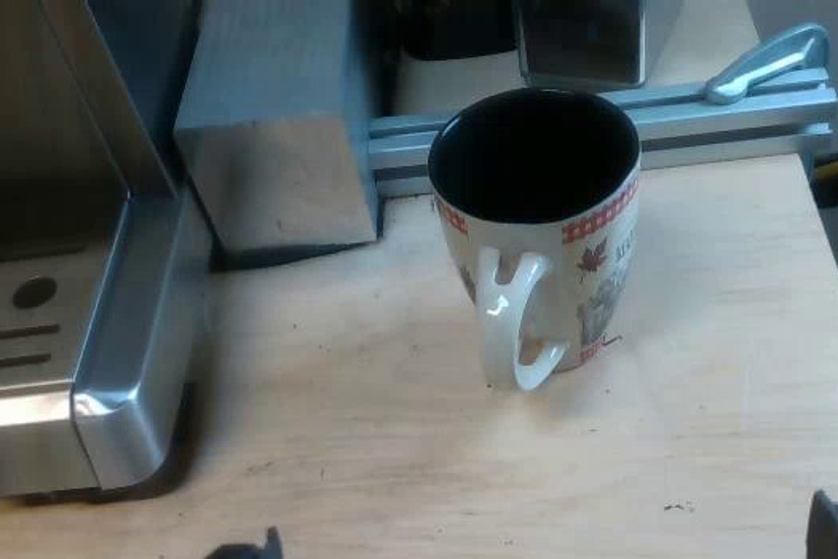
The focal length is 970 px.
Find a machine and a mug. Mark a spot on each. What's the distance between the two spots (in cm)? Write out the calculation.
Machine: at (98, 368), depth ≈ 39.3 cm
Mug: at (537, 240), depth ≈ 35.8 cm
Offset in the image plane ≈ 18.1 cm
Depth offset = 39.3 − 35.8 = 3.5 cm
Straight-line distance = √(offset in the image plane² + depth offset²) = √(18.1² + 3.5²) = 18.4 cm
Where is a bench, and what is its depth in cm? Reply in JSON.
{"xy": [639, 481], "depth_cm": 40.2}
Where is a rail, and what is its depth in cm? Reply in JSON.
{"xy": [703, 120], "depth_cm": 49.8}
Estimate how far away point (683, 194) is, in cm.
51.1
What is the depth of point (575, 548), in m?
0.39
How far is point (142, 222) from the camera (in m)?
0.45
